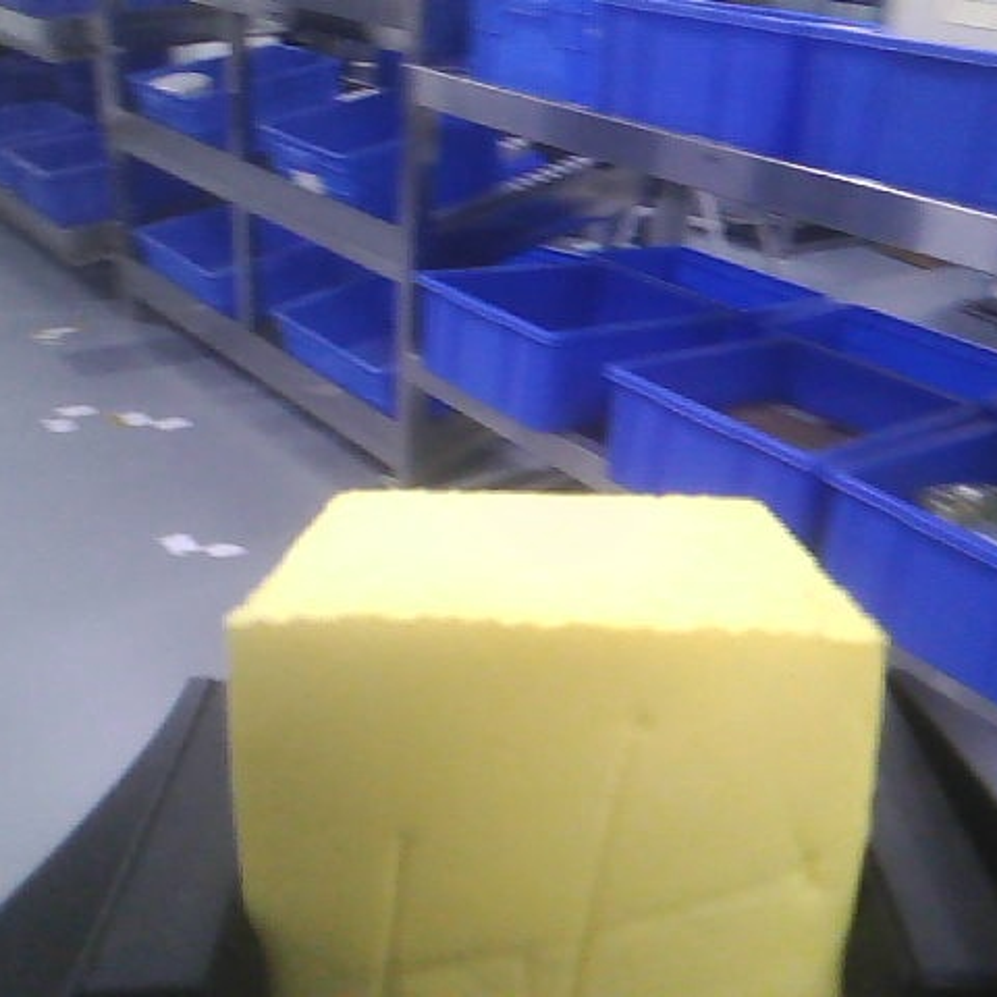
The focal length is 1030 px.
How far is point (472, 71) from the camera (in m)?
1.684
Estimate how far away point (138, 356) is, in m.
2.533
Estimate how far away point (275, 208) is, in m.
2.085
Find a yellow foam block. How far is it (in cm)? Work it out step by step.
Location: (549, 771)
Edges: (231, 743), (877, 743)
Span in the image = 877 - 231 = 646 px
Actual span ≈ 5.3 cm
Distance = focal length · actual span / span in the image = 1030 · 5.3 / 646 = 8.5 cm
